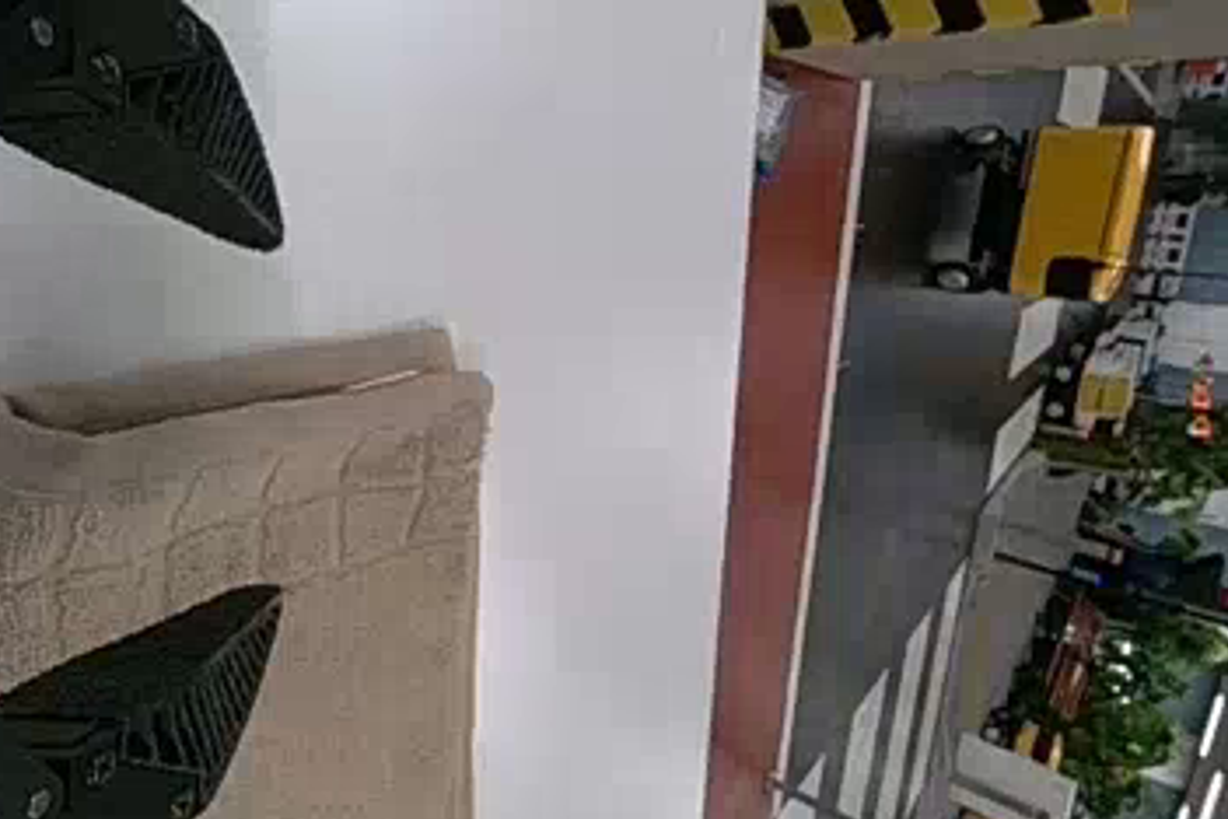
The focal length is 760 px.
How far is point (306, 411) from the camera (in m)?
0.252
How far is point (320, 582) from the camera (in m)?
0.271
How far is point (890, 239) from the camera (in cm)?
312.3
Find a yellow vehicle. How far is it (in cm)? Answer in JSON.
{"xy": [1040, 201], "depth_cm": 324.4}
